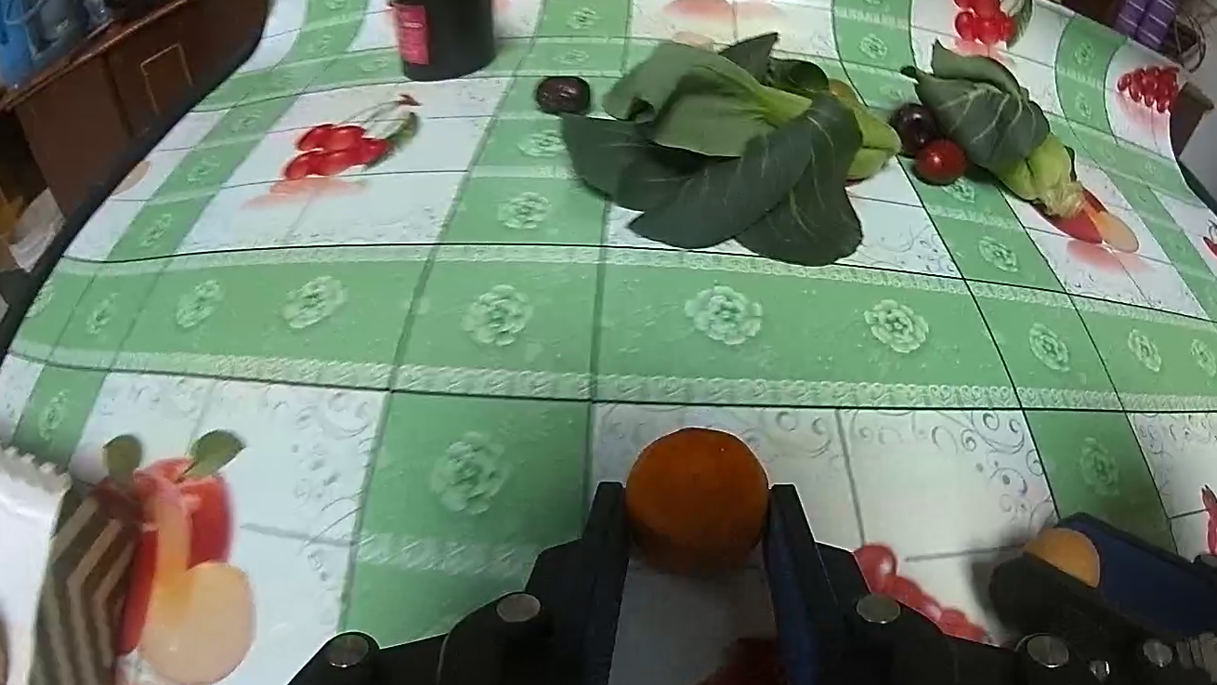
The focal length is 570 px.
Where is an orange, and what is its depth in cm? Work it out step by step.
Position in the image: (697, 510)
Endpoints: (626, 500), (767, 500)
Size in the image = 767 − 626 = 141 px
Actual size ≈ 2.9 cm
Distance = focal length × actual size / size in the image = 570 × 2.9 / 141 = 11.7 cm
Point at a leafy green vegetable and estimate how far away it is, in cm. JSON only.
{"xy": [1036, 169], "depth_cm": 23.2}
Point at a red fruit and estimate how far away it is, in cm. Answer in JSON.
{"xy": [940, 160], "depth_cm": 23.6}
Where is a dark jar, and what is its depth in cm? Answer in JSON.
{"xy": [446, 25], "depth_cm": 23.7}
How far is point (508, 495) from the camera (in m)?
0.132
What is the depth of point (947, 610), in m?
0.125
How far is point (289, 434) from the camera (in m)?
0.131
